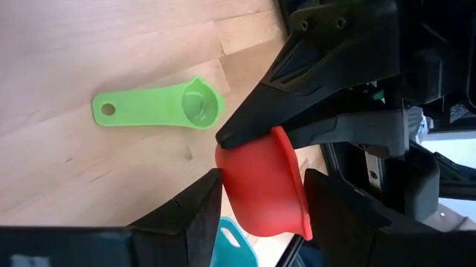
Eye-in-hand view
Operator: How would you describe where the bowl at pixel [259, 188] is, relative to the fingers, on all three gripper axes (cm)?
Robot: Left by 0.1 centimeters, down by 0.2 centimeters and back by 0.5 centimeters.
Operator: does the tool need to go right to center on the green cup at pixel [161, 110]
Yes or no?
Robot: No.
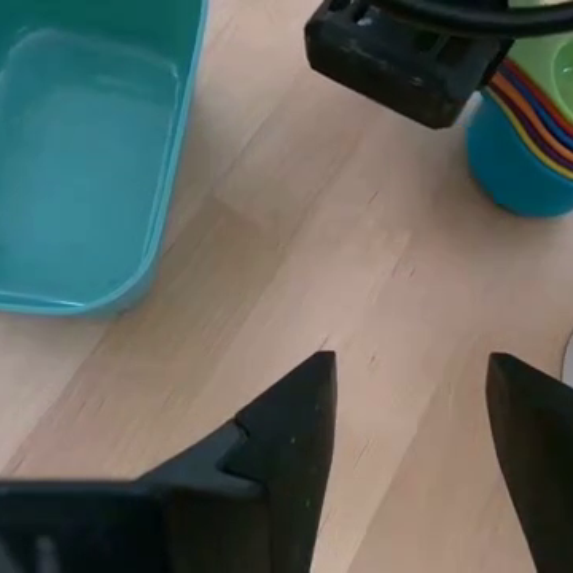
Operator: How would you describe where the basket at pixel [32, 159] is, relative to the fingers, on all three gripper axes (cm)?
Robot: Left by 15.6 centimeters, up by 2.9 centimeters and forward by 13.3 centimeters.
Operator: does the tool need to go right to center on the measuring cups at pixel [569, 116]
Yes or no?
Robot: Yes.
